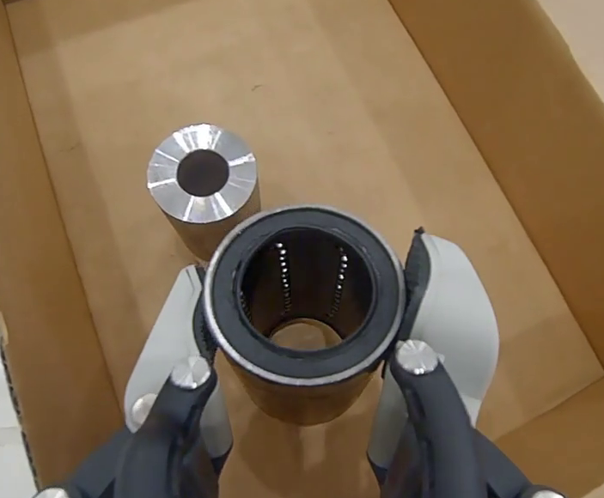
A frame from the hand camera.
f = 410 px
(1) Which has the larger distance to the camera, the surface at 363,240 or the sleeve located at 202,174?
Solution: The sleeve located at 202,174.
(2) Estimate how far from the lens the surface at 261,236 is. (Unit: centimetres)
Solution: Around 11.5 centimetres.
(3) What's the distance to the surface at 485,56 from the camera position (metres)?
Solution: Around 0.182 metres.
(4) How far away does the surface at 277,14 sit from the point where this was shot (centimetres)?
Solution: Around 22.8 centimetres.
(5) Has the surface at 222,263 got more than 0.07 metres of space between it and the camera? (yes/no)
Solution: Yes.
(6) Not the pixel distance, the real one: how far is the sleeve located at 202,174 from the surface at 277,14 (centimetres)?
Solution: Around 13.4 centimetres.
